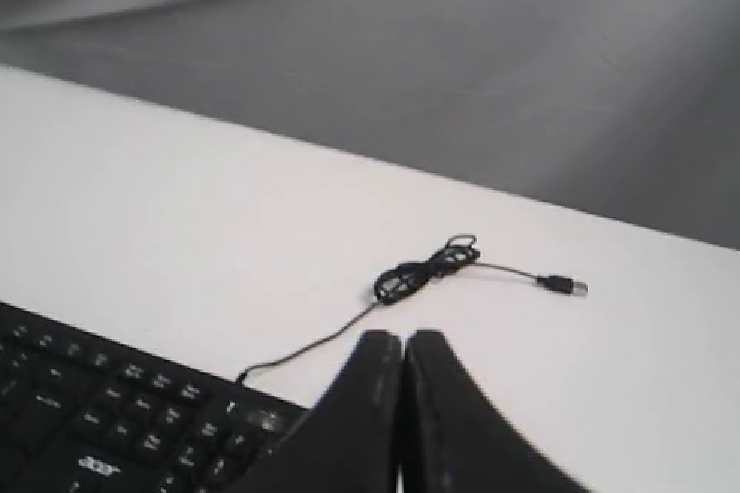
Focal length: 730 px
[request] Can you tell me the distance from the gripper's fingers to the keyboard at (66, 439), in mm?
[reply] 325 mm
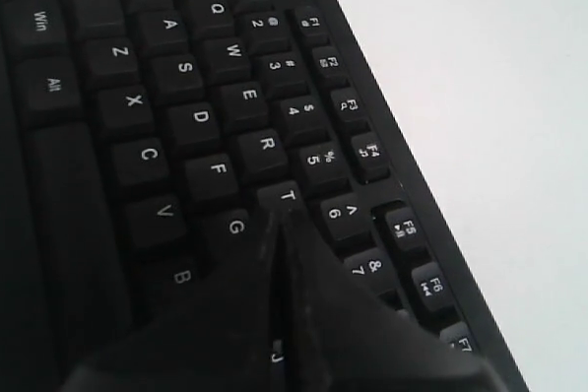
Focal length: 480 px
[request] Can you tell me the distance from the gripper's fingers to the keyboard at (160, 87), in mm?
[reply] 71 mm
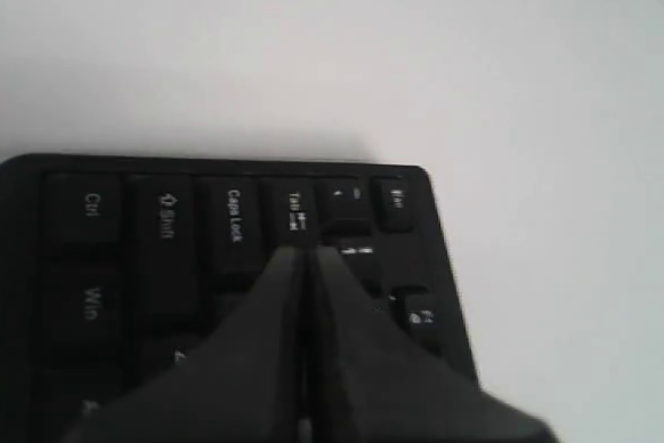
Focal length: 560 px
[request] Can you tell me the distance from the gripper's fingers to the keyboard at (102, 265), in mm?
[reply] 52 mm
